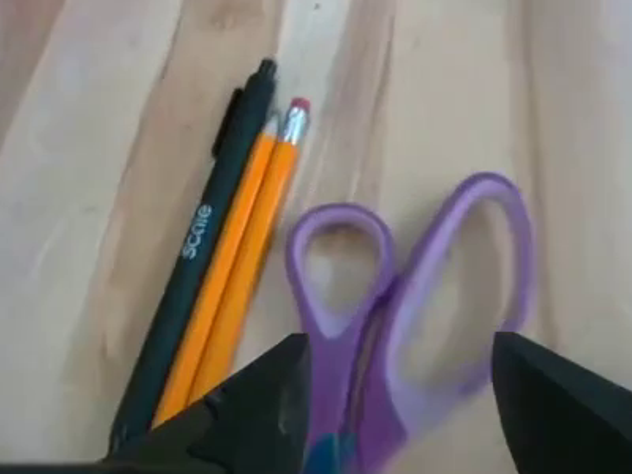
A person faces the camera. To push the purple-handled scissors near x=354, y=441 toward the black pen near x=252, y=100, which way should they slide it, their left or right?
Right.
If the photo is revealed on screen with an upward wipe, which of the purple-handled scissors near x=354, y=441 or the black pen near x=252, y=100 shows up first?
The purple-handled scissors.
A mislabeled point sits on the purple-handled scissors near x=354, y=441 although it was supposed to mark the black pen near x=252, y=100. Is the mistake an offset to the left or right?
Right.
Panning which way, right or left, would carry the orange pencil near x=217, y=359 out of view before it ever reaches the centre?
Right.
